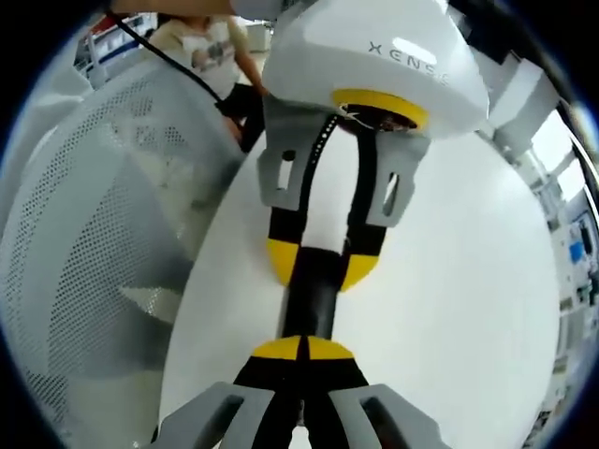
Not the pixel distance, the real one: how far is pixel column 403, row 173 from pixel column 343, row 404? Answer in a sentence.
Measured point to point, pixel column 403, row 173 and pixel column 343, row 404 are 0.112 meters apart.
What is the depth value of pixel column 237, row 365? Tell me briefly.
The camera depth at pixel column 237, row 365 is 0.132 meters.
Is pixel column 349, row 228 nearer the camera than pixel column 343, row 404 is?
no
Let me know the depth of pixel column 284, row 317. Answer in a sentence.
Looking through the camera, pixel column 284, row 317 is about 0.153 meters away.
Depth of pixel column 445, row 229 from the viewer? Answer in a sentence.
From the look of it, pixel column 445, row 229 is 0.207 meters from the camera.
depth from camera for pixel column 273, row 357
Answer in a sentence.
Along the camera's viewing axis, pixel column 273, row 357 is 0.076 meters out.
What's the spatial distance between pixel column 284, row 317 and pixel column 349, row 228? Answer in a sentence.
Pixel column 349, row 228 lies at a distance from pixel column 284, row 317 of about 0.089 meters.
